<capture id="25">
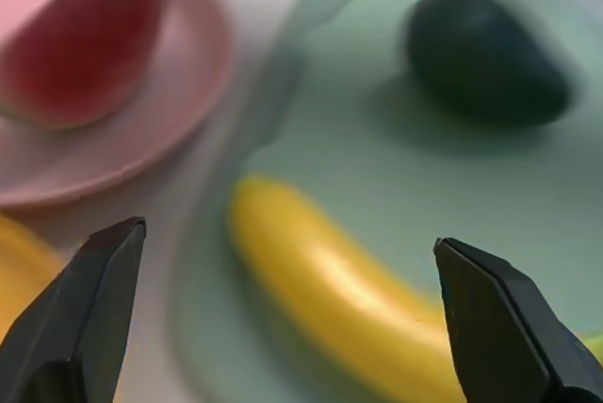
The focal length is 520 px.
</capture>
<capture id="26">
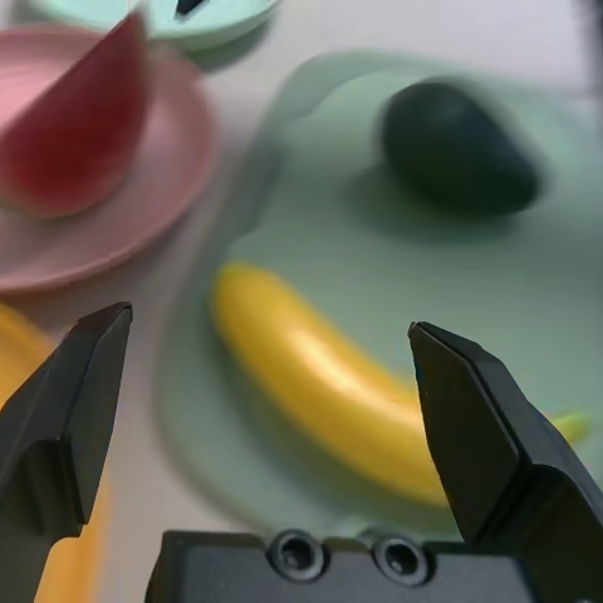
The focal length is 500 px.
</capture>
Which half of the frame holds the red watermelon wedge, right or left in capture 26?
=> left
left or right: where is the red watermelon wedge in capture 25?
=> left
